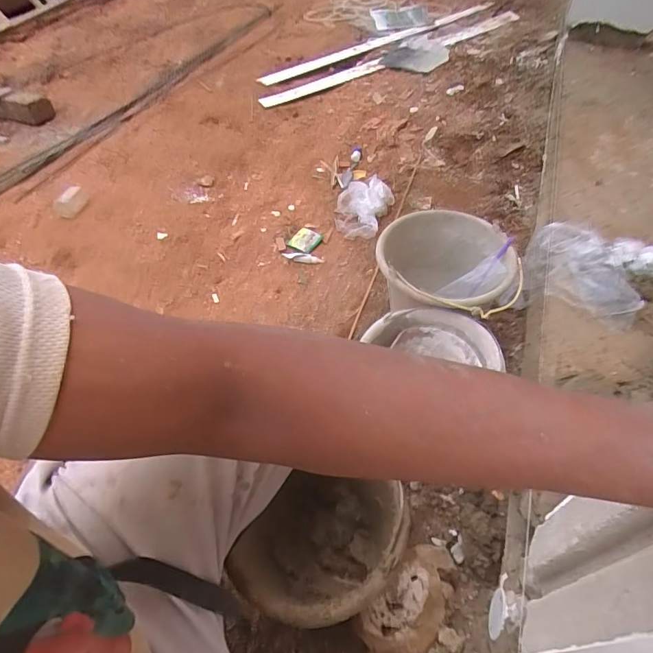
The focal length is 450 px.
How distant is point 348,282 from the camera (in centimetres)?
117.9

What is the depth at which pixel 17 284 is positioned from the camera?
21.1cm

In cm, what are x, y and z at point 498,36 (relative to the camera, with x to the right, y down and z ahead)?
(84.4, -141.8, 216.2)

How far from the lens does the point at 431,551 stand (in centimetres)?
70.0

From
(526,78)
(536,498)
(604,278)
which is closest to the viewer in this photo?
(536,498)

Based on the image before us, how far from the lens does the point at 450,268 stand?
106.4 centimetres

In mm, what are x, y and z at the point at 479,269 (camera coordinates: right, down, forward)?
(322, -120, 923)

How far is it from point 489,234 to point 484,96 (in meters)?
1.116

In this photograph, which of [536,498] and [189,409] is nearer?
[189,409]

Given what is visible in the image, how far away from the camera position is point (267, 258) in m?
1.263

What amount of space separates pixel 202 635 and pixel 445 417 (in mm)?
400

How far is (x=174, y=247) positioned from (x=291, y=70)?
1.242 metres

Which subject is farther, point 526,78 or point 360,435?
point 526,78

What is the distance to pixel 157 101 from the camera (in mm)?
1823

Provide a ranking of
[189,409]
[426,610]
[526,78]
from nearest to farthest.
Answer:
1. [189,409]
2. [426,610]
3. [526,78]

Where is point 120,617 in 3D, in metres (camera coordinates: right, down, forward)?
(-0.142, 0.202, 0.318)

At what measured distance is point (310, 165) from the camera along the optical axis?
1546mm

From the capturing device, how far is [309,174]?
153.4 cm

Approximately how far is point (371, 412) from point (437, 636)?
1.930 feet

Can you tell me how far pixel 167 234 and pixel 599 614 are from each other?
1.296 meters

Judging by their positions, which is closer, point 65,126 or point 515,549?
point 515,549

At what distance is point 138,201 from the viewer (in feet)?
4.608

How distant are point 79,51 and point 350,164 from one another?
1.711 m
